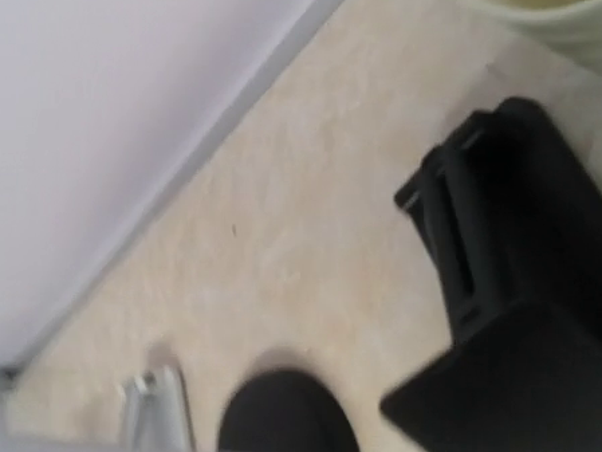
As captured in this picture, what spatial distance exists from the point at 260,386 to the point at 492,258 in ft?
0.600

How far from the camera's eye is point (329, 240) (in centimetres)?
33.5

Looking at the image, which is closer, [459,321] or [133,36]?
[459,321]

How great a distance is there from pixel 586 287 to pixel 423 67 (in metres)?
0.121

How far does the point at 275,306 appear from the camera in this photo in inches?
14.48

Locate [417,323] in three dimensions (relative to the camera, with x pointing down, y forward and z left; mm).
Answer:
(41, 286, -49)

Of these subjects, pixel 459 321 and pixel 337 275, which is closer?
pixel 459 321

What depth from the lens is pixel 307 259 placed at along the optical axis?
1.138 ft

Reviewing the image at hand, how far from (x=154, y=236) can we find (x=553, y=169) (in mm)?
327

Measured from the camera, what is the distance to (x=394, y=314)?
297mm

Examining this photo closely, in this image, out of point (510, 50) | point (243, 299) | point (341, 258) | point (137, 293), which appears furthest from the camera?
point (137, 293)

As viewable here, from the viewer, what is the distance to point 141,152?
468mm

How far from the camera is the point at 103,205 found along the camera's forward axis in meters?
0.528

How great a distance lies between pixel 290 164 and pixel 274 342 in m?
0.096

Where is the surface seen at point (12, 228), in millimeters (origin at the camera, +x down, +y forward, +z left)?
(3, 522, 232)

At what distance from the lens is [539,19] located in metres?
0.148

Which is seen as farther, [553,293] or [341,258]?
[341,258]

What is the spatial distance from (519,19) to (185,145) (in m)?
0.345

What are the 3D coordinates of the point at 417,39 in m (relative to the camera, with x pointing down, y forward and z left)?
(-0.081, 0.290, -0.051)

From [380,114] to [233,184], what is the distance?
0.414 feet

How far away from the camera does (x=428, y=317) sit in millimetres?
282

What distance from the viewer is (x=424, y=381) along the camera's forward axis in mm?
189

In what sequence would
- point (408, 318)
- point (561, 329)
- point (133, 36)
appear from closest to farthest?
point (561, 329)
point (408, 318)
point (133, 36)
